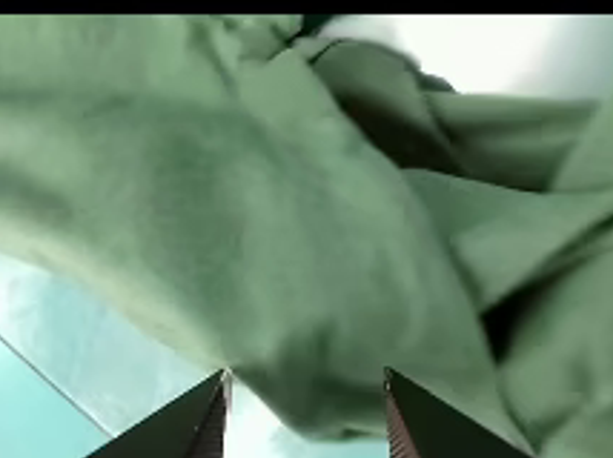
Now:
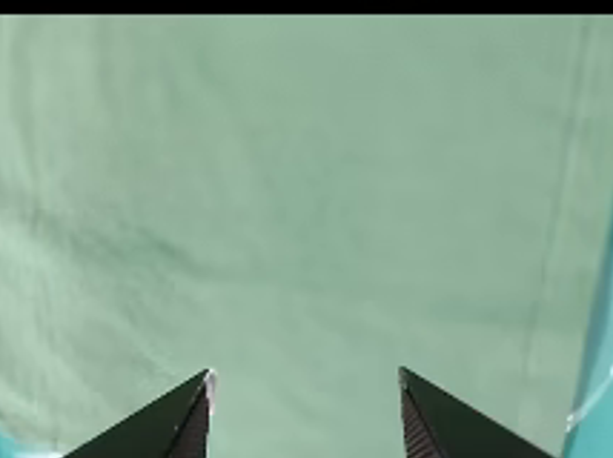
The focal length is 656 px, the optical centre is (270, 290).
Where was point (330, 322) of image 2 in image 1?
out of view
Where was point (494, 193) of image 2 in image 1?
out of view
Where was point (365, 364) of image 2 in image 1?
out of view
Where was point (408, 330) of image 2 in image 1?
out of view
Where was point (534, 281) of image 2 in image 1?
out of view
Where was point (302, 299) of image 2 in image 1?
out of view
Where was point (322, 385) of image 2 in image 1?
out of view
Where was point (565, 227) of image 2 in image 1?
out of view
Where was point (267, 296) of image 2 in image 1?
out of view
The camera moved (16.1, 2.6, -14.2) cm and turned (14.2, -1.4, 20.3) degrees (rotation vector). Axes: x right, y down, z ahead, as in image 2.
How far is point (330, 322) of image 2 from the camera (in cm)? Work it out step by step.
Same point in image 1: out of view, so can't triangulate
Estimated depth ≈ 35.4 cm
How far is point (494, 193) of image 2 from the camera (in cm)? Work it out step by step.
Same point in image 1: out of view, so can't triangulate
Estimated depth ≈ 29.9 cm
